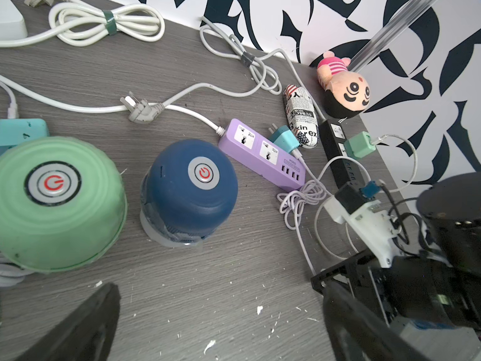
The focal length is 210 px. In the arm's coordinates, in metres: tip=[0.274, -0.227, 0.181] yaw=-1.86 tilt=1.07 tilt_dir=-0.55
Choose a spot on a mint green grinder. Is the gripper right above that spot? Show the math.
Mint green grinder: at (48, 205)
Spot straight below the gripper: (149, 304)
Error right in the picture ≈ -0.087 m
Error up in the picture ≈ 0.045 m
Picture right, in the arm's axes = (cos(yaw), sin(yaw)) = (cos(-1.86), sin(-1.86)) = (-0.285, -0.958)
Picture up, in the arm's axes = (-sin(yaw), cos(yaw)) = (0.958, -0.285)
Move = error right × picture right + error up × picture up = -0.087 × (-0.285, -0.958) + 0.045 × (0.958, -0.285) = (0.068, 0.071) m
New position = tip + move = (0.274, -0.227) + (0.068, 0.071) = (0.342, -0.156) m
Distance to move = √(0.068² + 0.071²) = 0.098 m
Lined up (within 0.02 m)? 0.098 ≥ 0.02, so no
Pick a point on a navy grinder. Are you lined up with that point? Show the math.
Navy grinder: at (189, 191)
Spot straight below the gripper: (149, 304)
Error right in the picture ≈ -0.001 m
Error up in the picture ≈ 0.071 m
Picture right, in the arm's axes = (cos(yaw), sin(yaw)) = (cos(-1.86), sin(-1.86)) = (-0.285, -0.958)
Picture up, in the arm's axes = (-sin(yaw), cos(yaw)) = (0.958, -0.285)
Move = error right × picture right + error up × picture up = -0.001 × (-0.285, -0.958) + 0.071 × (0.958, -0.285) = (0.068, -0.019) m
New position = tip + move = (0.274, -0.227) + (0.068, -0.019) = (0.342, -0.246) m
Distance to move = √(0.068² + (-0.019)²) = 0.071 m
Lined up (within 0.02 m)? 0.071 ≥ 0.02, so no
